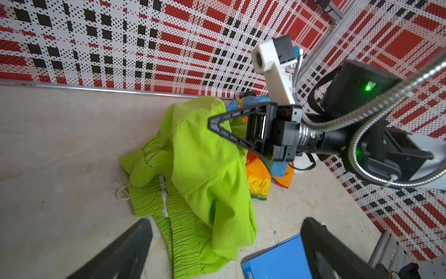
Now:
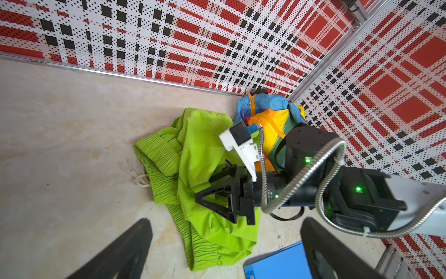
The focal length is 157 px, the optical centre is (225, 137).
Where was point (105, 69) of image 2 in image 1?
[94, 86]
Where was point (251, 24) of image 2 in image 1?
[233, 32]
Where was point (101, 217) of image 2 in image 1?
[97, 228]
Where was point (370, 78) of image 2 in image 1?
hidden
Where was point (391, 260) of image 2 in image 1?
[387, 245]
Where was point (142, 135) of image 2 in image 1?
[134, 147]
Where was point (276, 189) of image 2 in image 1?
moved
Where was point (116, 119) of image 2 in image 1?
[107, 133]
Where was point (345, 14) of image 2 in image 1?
[322, 14]
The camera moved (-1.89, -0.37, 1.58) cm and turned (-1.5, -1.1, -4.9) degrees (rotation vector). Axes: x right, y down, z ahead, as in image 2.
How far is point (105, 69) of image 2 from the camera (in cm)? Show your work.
In image 1: (94, 86)
Lens distortion: small
With the camera's turn undone = (94, 86) rotated by (1.5, 1.1, 4.9) degrees = (103, 71)
Parallax in x = 103 - 105 = -2 px, too small to triangulate
Estimated depth ≈ 46.1 cm
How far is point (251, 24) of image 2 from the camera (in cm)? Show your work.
In image 1: (233, 32)
Lens distortion: small, but non-square pixels can throw off triangulation
Estimated depth ≈ 53.0 cm
